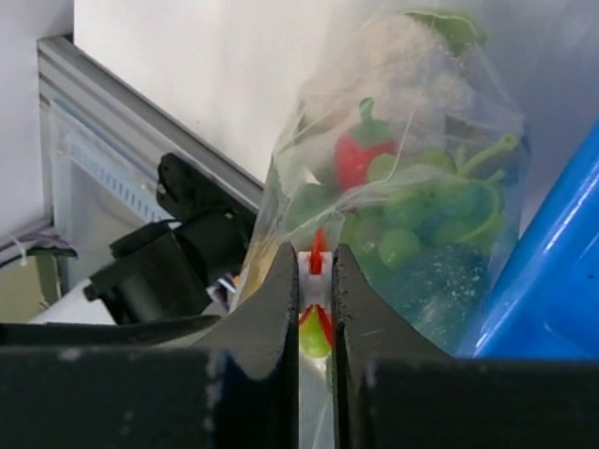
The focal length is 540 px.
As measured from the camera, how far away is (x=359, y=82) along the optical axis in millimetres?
290

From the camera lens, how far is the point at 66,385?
0.108 ft

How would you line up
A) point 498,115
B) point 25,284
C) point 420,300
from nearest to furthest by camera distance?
1. point 420,300
2. point 498,115
3. point 25,284

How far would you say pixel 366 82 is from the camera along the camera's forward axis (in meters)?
0.286

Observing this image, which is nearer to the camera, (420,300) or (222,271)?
(420,300)

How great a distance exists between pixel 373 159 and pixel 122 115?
39.1 centimetres

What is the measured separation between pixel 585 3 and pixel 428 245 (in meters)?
0.177

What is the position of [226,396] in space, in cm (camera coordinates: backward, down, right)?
(-4.2, 1.3, -0.6)

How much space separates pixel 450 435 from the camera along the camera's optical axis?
34mm

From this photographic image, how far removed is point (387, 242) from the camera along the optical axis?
226 mm

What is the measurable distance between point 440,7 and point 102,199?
0.501 m

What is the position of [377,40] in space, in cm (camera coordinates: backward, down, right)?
(-30.8, -10.9, 4.4)

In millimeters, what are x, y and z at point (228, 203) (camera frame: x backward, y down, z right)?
(-513, -22, -73)

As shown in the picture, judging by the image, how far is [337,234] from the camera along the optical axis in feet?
0.755

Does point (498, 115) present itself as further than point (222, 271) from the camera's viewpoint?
No

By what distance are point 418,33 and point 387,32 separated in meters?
0.020

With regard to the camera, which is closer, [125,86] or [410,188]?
[410,188]

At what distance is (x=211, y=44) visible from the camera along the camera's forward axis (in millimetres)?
459

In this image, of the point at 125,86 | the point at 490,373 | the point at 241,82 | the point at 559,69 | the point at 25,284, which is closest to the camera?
the point at 490,373

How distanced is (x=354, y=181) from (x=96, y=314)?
0.865 feet

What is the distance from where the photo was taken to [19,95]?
623 millimetres

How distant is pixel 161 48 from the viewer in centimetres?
50.0

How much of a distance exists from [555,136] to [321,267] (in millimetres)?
242
